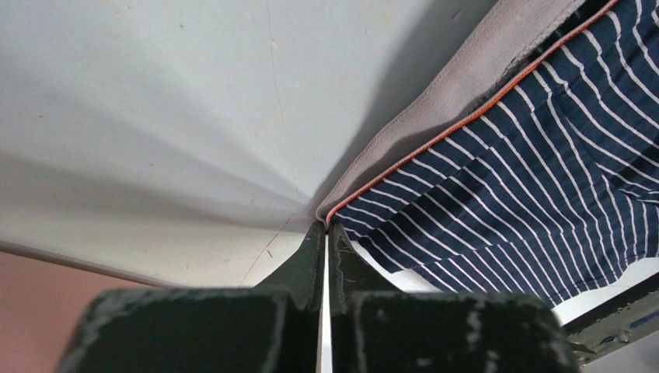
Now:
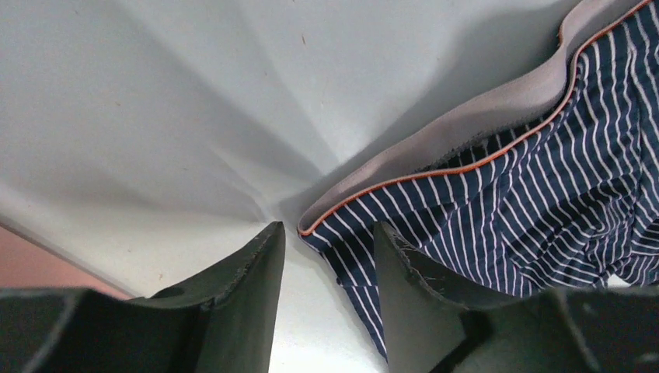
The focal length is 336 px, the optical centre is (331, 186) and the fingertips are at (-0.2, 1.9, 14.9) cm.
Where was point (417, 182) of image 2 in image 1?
[452, 138]
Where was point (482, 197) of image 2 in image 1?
[544, 131]
